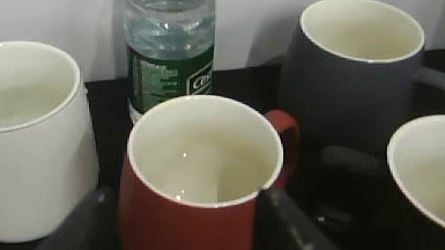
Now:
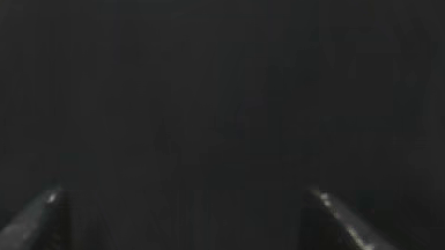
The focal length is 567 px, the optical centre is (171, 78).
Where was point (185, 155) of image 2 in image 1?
out of view
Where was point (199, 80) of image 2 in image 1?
out of view
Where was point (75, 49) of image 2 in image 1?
out of view
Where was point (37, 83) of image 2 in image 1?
out of view
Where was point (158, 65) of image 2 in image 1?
out of view
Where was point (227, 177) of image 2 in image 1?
out of view
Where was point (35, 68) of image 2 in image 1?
out of view
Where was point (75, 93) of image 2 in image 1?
out of view
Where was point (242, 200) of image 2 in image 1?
out of view
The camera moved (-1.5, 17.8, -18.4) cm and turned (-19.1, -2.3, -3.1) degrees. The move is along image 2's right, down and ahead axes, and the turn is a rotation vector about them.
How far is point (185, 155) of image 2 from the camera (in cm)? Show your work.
In image 1: out of view, so can't triangulate
Depth by eye ≈ 35.2 cm
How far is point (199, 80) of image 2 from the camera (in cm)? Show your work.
In image 1: out of view, so can't triangulate
Depth by eye ≈ 38.3 cm
